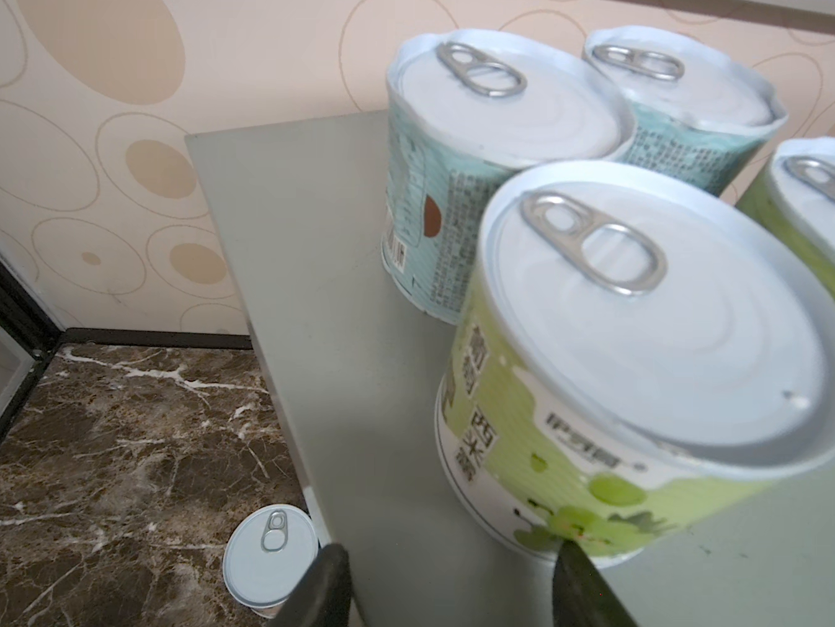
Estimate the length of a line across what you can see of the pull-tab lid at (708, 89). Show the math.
True span ≈ 7.5 cm
Endpoints: (587, 38), (782, 121)
Span in the image = sqrt((782 - 587)^2 + (121 - 38)^2) = 212 px
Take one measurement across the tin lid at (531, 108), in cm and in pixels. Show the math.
True span ≈ 7.2 cm
Endpoints: (395, 59), (629, 144)
Span in the image = sqrt((629 - 395)^2 + (144 - 59)^2) = 249 px
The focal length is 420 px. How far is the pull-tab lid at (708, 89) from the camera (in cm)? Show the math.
Distance = focal length * true span / span in the image = 420 * 7.5 / 212 = 14.9 cm
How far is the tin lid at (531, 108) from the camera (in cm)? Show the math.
Distance = focal length * true span / span in the image = 420 * 7.2 / 249 = 12.1 cm
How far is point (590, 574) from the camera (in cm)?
8.2
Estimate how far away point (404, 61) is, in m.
0.124
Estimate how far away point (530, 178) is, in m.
0.096
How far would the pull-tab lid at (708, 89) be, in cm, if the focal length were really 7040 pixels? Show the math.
Distance = focal length * true span / span in the image = 7040 * 7.5 / 212 = 249.1 cm
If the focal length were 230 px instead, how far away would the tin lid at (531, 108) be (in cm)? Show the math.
Distance = focal length * true span / span in the image = 230 * 7.2 / 249 = 6.7 cm
